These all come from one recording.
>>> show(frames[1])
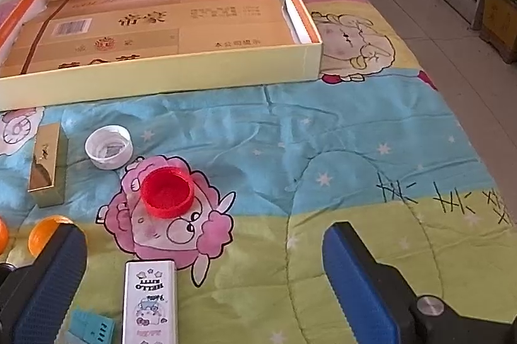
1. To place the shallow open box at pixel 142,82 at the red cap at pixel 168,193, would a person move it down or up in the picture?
down
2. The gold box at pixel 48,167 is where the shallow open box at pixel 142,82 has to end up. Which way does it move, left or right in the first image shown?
left
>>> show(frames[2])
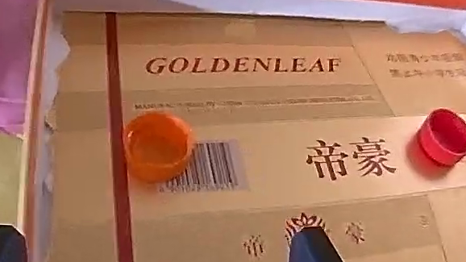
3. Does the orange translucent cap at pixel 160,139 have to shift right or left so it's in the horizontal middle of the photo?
right
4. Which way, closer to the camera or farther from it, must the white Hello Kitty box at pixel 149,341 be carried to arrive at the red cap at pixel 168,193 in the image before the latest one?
farther
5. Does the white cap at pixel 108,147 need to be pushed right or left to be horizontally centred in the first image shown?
right
